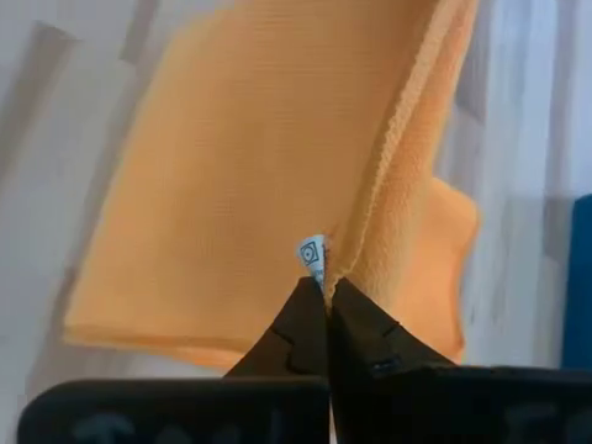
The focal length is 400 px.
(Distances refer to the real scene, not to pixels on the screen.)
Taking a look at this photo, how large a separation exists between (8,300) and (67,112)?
0.254 ft

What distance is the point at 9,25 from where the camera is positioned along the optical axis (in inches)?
5.86

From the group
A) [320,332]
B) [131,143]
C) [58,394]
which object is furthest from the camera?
[131,143]

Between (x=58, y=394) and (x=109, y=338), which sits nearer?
(x=58, y=394)

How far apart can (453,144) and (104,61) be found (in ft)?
0.733

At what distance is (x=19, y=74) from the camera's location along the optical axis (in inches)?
5.89

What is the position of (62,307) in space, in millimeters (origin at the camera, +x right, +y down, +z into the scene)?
(-94, 34, 155)

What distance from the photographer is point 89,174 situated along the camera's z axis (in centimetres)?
16.3

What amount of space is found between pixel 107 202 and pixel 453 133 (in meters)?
0.228

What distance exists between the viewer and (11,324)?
145 mm

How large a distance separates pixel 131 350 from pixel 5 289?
5.5 cm

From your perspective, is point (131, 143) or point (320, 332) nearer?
point (320, 332)

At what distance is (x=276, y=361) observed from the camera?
0.062 m

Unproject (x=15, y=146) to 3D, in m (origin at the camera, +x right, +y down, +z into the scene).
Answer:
(-0.108, -0.029, 0.148)

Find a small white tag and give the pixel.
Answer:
[310,252]

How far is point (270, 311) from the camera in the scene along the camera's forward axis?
192mm

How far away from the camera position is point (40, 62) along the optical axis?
154 millimetres

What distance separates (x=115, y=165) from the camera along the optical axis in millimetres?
169
